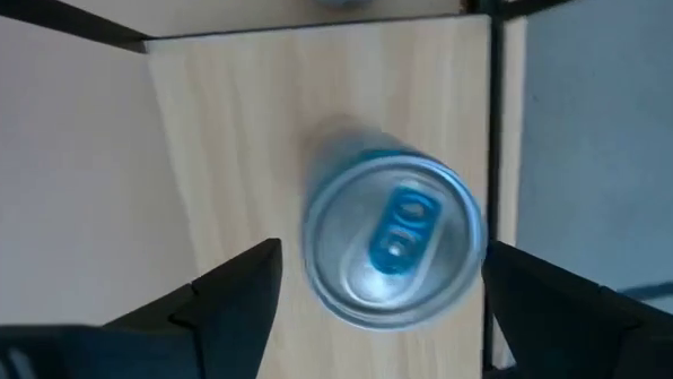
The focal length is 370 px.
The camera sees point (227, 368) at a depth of 2.8 in.
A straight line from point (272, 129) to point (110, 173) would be 5.4 in long.
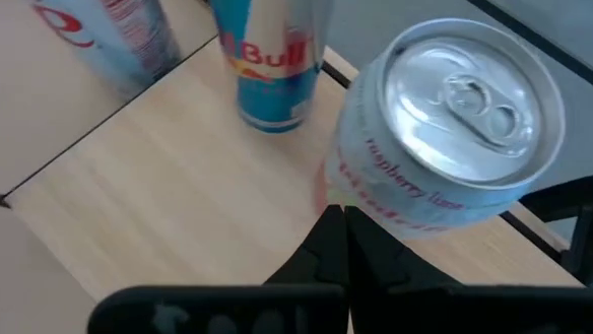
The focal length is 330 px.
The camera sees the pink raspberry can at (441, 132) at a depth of 3.5 in.
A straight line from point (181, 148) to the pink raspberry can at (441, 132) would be 6.8 in long.
